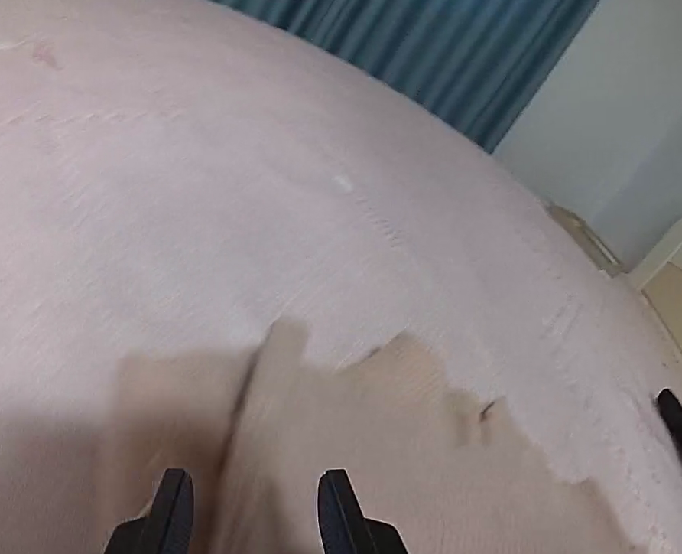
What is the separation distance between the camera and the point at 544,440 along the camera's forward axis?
0.393 metres

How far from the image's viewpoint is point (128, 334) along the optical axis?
0.747 feet

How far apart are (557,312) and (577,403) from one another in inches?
9.42

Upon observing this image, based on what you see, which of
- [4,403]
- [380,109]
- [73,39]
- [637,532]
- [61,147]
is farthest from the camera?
[380,109]

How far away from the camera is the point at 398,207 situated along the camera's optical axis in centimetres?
60.9

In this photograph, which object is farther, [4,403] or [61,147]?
[61,147]

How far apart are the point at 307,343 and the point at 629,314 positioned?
4.370ft

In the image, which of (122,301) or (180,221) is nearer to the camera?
(122,301)

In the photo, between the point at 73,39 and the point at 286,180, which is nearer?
the point at 286,180

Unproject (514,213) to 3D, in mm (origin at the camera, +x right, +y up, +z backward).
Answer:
(424, 164, -1094)

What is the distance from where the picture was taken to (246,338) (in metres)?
0.270

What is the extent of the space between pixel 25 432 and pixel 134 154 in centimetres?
28.0

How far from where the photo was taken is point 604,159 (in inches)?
88.33

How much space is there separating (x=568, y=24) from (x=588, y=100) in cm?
40.9

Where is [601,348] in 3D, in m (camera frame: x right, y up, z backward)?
(0.485, -0.106, -0.768)

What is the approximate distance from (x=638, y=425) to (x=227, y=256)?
2.282 feet

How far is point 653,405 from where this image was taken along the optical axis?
2.561ft

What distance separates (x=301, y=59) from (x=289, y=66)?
192 millimetres

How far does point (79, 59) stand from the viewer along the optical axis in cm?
49.0

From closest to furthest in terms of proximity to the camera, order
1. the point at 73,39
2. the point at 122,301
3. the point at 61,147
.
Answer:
the point at 122,301, the point at 61,147, the point at 73,39

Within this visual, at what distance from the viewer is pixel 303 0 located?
1874mm

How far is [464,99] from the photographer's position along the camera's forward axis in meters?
2.131

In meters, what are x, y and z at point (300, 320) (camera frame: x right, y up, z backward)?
(-0.027, -0.029, -0.312)
